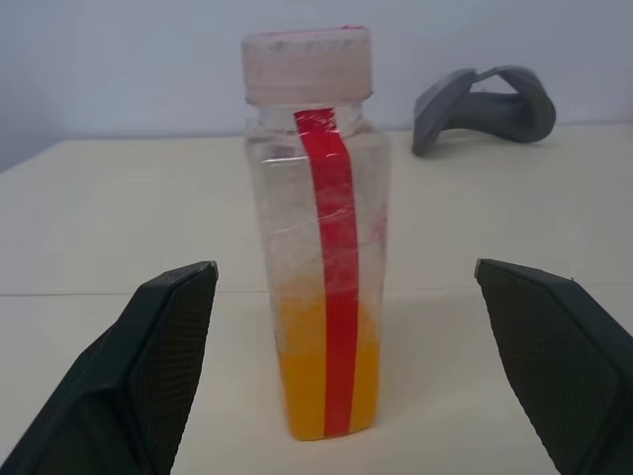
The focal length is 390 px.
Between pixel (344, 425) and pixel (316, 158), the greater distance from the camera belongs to pixel (344, 425).
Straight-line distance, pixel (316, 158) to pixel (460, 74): 16 inches.
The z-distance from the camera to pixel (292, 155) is 4 inches.
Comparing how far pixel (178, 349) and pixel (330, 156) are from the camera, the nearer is pixel (178, 349).
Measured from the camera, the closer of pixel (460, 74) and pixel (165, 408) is pixel (165, 408).
